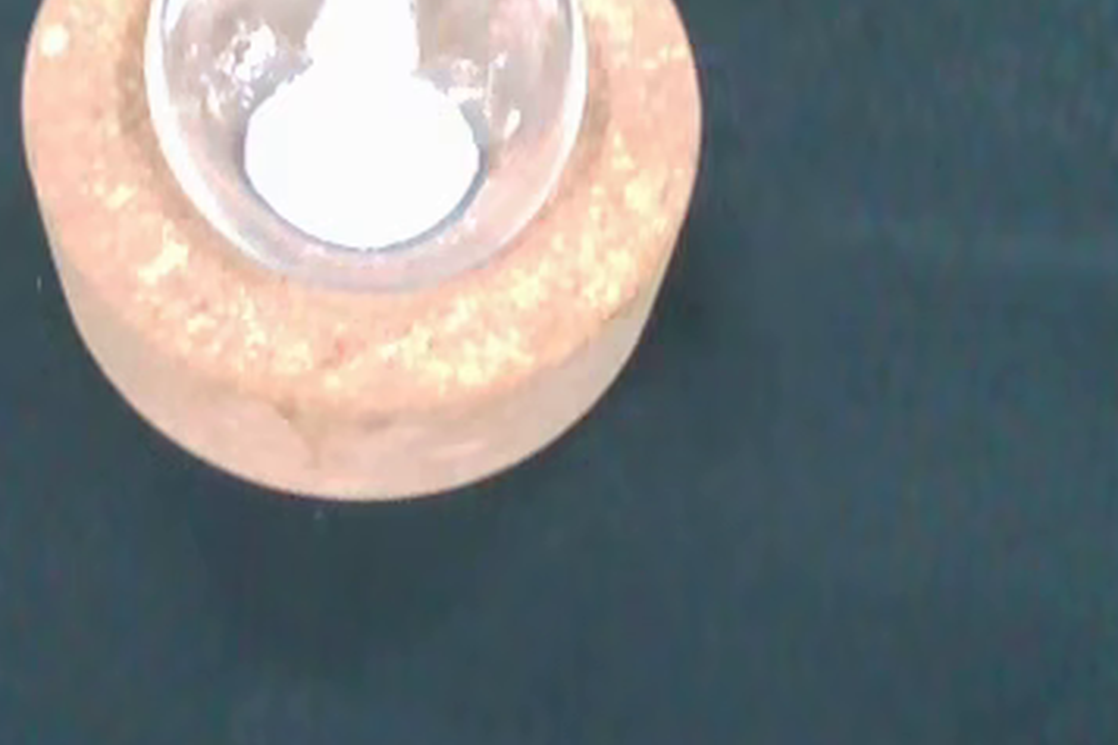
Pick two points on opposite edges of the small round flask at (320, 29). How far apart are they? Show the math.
Actual size ≈ 4.9 cm
Endpoints: (148, 29), (580, 29)
Apparent size = 580 - 148 = 432 px
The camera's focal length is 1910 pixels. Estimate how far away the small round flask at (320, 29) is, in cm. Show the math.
Depth = focal length · actual size / apparent size = 1910 · 4.9 / 432 = 21.7 cm
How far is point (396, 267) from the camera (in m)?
0.215
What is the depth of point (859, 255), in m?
0.251
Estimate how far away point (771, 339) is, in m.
0.246
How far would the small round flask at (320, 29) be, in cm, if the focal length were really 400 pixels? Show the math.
Depth = focal length · actual size / apparent size = 400 · 4.9 / 432 = 4.5 cm
